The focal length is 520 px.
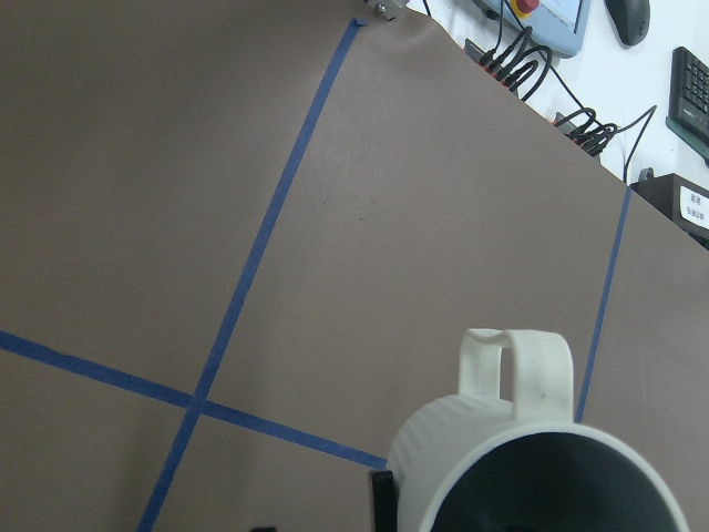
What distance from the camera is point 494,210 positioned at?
52.4cm

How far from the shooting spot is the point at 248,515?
1.231 ft

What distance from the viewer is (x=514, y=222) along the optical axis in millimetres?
536

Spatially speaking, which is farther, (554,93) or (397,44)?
(554,93)

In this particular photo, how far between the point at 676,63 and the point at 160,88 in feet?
2.991

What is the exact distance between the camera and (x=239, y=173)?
1.301 ft

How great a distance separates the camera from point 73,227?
338mm

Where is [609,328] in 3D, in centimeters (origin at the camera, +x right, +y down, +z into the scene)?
(29.5, 6.9, 59.6)

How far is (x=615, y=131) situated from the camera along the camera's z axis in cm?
68.8

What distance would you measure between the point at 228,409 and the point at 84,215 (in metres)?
0.167

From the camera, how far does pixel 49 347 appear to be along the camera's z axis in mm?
325

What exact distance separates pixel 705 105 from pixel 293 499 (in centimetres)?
97.1

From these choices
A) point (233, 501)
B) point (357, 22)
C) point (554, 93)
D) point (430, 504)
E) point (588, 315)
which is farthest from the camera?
point (554, 93)

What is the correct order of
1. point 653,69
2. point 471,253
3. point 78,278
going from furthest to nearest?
point 653,69 > point 471,253 > point 78,278

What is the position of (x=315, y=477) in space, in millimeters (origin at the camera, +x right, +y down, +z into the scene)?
(-31, 163, 403)

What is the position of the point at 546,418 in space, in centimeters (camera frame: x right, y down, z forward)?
(6.0, 4.7, 16.2)

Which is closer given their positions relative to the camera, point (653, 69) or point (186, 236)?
point (186, 236)

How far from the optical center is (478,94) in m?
0.527

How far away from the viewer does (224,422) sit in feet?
1.224

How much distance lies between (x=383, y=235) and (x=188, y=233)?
0.549 ft

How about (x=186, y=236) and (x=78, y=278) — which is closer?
(x=78, y=278)

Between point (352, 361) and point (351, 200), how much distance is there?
137mm

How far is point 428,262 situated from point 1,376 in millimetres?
335
